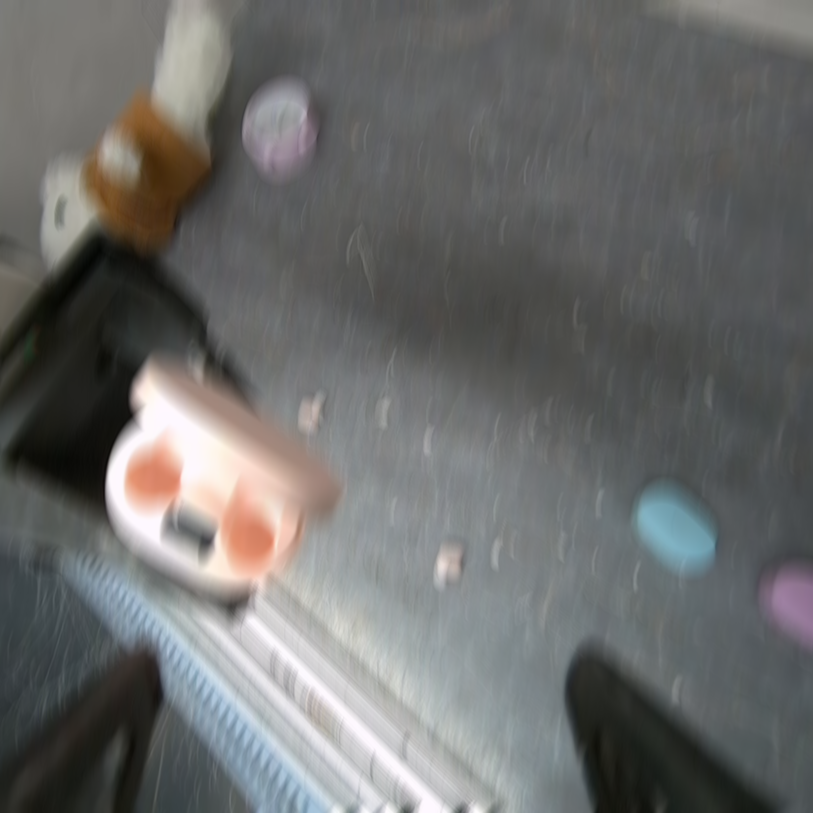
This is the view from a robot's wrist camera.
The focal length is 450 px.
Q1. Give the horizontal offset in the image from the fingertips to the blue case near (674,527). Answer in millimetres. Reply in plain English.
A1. Seen from the wrist camera, the blue case near (674,527) is offset from the fingertips by 244 mm to the right.

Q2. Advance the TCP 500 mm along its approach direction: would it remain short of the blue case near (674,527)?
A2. no

